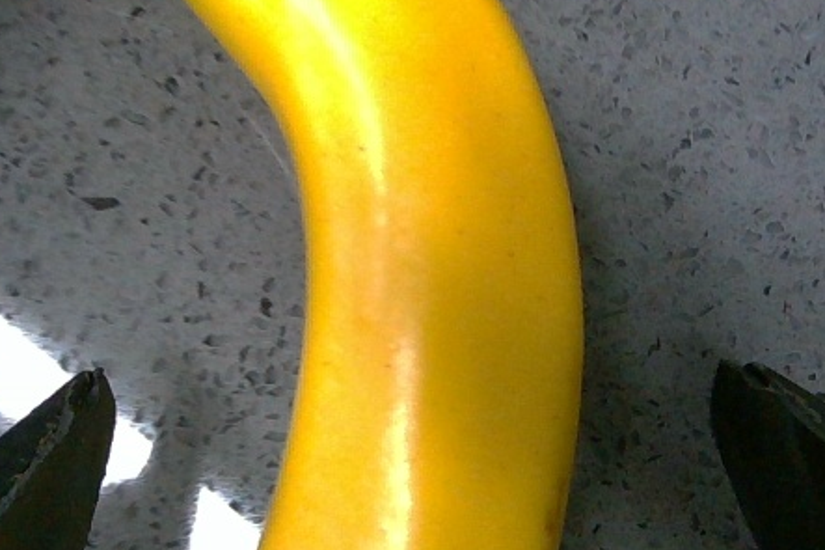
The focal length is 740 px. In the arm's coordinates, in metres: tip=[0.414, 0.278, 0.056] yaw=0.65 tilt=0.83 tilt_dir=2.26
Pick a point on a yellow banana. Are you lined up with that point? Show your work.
Yellow banana: at (386, 230)
Where the gripper would land if lowered vertically: (388, 386)
Error right in the picture ≈ -0.001 m
Error up in the picture ≈ 0.017 m
Picture right, in the arm's axes = (cos(yaw), sin(yaw)) = (cos(0.65), sin(0.65)) = (0.796, 0.605)
Picture up, in the arm's axes = (-sin(yaw), cos(yaw)) = (-0.605, 0.796)
Move = error right × picture right + error up × picture up = -0.001 × (0.796, 0.605) + 0.017 × (-0.605, 0.796) = (-0.011, 0.013) m
Target = tip + move = (0.414, 0.278) + (-0.011, 0.013) = (0.403, 0.291) m
Length of the move = √((-0.011)² + 0.013²) = 0.017 m
Lined up (within 0.02 m)? 0.017 < 0.02, so yes
